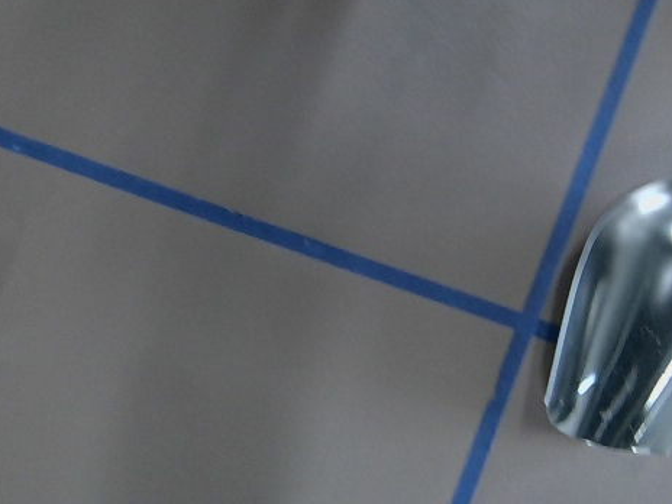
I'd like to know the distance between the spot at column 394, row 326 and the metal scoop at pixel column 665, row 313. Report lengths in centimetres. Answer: ~13.6 centimetres
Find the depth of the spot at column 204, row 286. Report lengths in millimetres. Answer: ~359 millimetres
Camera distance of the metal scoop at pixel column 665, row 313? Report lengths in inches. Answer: ~12.9 inches
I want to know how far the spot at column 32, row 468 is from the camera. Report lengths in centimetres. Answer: ~35.6 centimetres
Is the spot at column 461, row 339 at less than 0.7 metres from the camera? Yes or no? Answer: yes
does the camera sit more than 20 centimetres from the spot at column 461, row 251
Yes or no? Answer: yes
